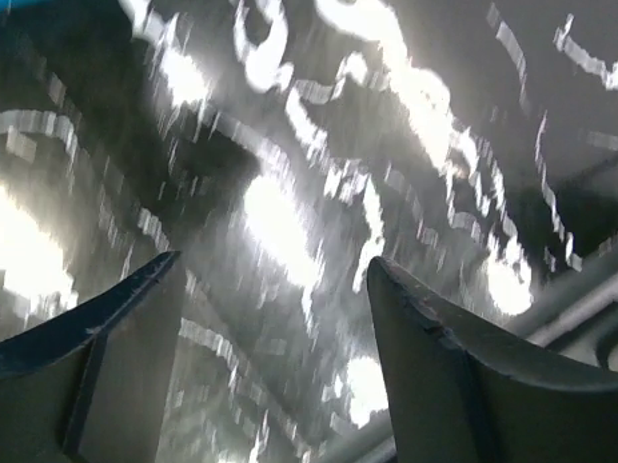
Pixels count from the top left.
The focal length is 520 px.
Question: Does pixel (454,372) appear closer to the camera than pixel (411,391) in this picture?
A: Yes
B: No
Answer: A

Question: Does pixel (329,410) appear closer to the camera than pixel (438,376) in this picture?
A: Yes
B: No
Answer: B

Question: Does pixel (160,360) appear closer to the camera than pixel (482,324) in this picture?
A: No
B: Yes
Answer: A

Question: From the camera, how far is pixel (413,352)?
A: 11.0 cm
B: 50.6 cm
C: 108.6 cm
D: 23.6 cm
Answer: A

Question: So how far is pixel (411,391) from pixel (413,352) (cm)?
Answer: 0.8 cm

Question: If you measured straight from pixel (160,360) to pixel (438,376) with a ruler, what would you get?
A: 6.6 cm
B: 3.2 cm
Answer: A

